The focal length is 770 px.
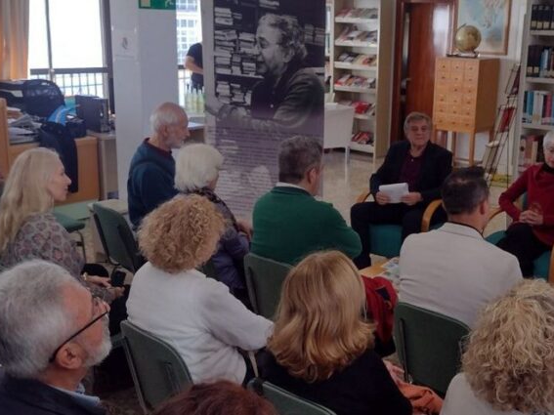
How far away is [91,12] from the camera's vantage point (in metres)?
11.5

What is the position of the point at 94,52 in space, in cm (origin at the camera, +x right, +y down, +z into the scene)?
(-268, -230, 1169)

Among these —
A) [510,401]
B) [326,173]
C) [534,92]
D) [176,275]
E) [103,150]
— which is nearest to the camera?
[510,401]

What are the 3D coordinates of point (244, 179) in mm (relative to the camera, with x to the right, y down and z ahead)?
(-228, -204, 5589)

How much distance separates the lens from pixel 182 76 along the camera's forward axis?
1232 cm

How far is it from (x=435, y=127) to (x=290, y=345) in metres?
7.86

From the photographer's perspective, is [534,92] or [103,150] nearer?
[534,92]

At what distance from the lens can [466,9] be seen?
962 cm

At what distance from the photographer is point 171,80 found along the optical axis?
6505mm

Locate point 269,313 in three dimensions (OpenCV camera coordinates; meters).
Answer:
(-0.03, 0.50, 3.66)

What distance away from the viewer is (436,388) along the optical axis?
3.03m

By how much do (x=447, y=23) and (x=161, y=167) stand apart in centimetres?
642

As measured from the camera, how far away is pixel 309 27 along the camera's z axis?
17.7 ft

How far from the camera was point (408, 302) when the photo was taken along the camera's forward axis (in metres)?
3.15

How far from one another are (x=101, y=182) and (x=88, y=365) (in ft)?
18.1

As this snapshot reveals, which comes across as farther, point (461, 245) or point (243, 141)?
point (243, 141)

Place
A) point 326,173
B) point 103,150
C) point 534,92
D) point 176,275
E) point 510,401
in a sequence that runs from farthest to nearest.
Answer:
point 326,173, point 103,150, point 534,92, point 176,275, point 510,401

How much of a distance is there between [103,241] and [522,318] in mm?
3408

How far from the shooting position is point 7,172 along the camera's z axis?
6.82 metres

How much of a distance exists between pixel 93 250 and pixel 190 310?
3.86 m

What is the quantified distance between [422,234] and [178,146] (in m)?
2.25

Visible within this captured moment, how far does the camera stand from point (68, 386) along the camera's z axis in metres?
1.90

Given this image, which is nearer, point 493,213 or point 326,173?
point 493,213
